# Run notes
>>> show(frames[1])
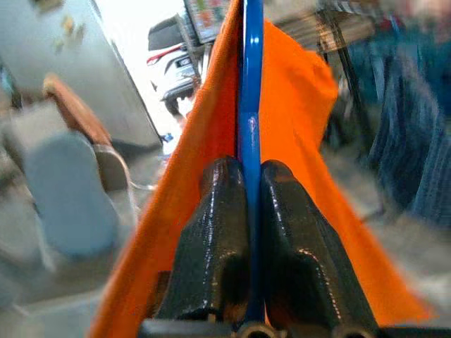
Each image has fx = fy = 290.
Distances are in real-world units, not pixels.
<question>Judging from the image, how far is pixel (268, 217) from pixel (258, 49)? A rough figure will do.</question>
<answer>Roughly 6 cm.</answer>
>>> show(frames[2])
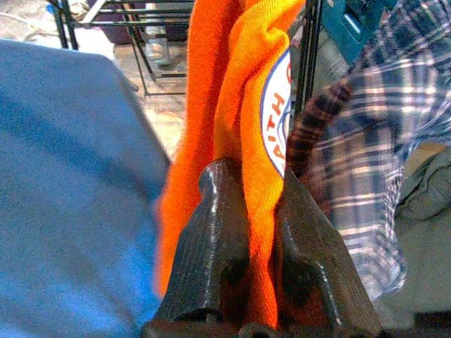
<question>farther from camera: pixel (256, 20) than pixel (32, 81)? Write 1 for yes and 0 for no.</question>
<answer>0</answer>
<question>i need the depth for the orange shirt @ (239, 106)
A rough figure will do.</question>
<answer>Roughly 8 cm.</answer>
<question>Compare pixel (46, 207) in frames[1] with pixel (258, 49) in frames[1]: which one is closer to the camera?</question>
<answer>Pixel (258, 49) in frames[1].</answer>
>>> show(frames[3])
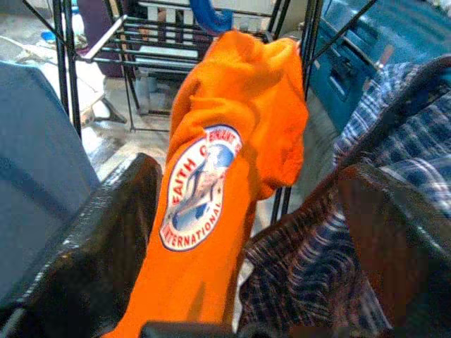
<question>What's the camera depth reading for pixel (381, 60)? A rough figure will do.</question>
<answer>Roughly 57 cm.</answer>
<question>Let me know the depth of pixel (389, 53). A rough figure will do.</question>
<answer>Roughly 55 cm.</answer>
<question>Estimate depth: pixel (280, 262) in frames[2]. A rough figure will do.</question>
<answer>Roughly 6 cm.</answer>
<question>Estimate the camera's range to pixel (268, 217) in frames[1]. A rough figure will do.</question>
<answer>Roughly 7 cm.</answer>
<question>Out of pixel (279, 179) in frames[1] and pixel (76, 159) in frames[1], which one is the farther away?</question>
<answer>Pixel (76, 159) in frames[1].</answer>
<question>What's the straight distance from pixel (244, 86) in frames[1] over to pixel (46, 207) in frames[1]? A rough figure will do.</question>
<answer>Roughly 113 cm.</answer>
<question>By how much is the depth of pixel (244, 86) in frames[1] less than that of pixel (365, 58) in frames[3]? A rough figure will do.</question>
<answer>52 cm.</answer>
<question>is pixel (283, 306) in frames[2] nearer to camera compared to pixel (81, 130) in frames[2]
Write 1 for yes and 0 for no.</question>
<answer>1</answer>
